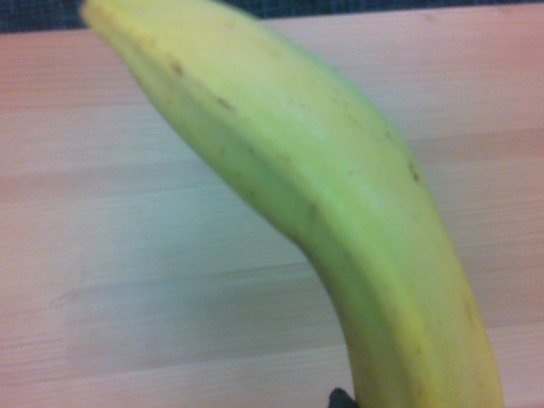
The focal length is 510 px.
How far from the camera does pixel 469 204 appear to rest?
0.265 m

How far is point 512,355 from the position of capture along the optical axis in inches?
10.37

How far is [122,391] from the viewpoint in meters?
0.250

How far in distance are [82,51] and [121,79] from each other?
23mm

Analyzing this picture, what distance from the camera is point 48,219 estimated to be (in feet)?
0.826

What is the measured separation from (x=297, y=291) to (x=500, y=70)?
15.4 cm

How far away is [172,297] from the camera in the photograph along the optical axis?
25.4cm

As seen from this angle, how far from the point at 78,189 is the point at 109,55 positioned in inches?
2.70

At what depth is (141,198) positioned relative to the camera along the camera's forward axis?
0.255 m

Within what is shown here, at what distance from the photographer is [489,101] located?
268 mm

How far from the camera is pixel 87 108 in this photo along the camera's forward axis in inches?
10.05

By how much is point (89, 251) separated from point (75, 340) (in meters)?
0.043

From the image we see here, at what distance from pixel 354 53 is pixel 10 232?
19.1 cm

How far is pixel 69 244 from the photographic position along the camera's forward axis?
0.252m

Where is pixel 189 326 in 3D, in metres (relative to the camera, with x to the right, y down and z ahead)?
(-0.041, 0.063, 0.254)

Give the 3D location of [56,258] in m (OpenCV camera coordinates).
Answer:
(-0.105, 0.029, 0.251)

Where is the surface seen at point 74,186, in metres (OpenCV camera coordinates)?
(-0.097, -0.006, 0.253)
